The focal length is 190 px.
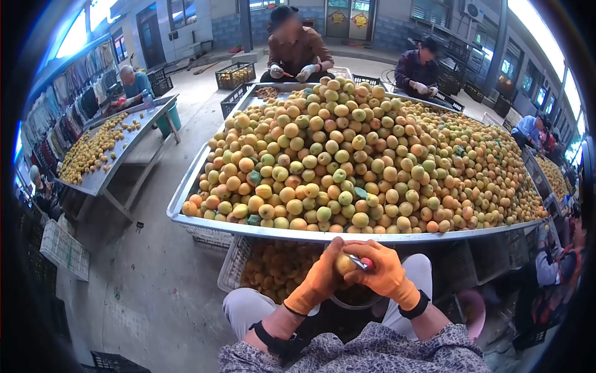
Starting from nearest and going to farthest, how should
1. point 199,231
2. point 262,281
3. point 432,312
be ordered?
point 432,312 → point 262,281 → point 199,231

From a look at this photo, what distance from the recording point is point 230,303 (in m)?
0.34

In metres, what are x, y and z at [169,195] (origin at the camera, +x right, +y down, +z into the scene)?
(-1.074, 0.074, 1.230)

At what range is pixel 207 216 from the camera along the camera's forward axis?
53.1cm

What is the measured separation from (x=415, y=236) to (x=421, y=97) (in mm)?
1339

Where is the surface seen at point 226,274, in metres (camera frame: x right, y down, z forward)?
(-0.281, 0.311, 0.580)

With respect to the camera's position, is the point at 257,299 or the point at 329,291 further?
the point at 257,299

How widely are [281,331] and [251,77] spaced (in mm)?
2576

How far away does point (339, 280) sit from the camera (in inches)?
12.29

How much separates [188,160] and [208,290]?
995mm

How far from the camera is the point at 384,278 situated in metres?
0.27

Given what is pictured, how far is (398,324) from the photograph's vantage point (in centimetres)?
35.1

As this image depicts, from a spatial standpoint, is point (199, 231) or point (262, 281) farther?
point (199, 231)

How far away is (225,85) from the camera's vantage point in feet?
6.33

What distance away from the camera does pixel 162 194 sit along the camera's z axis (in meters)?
1.20

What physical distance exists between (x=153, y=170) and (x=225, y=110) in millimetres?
783

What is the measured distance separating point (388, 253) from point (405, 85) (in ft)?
4.71

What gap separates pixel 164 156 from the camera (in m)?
1.23

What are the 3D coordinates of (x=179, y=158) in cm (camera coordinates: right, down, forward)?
(-102.3, -22.6, 128.6)

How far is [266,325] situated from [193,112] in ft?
6.99

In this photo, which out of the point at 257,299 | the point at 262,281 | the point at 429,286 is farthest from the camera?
the point at 262,281

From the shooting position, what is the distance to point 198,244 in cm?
91.0

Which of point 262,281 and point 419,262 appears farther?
point 262,281
